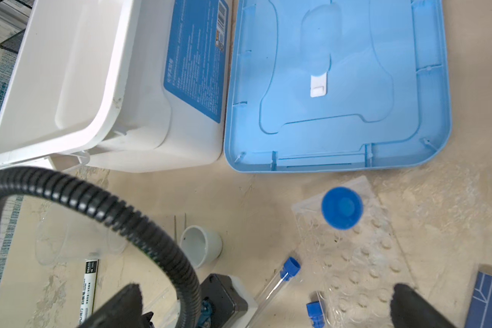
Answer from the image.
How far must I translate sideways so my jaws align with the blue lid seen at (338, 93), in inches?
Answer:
Right: 3.3 in
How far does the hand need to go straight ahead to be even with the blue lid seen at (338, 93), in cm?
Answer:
About 22.7 cm
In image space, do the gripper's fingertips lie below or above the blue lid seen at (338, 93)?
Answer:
Below
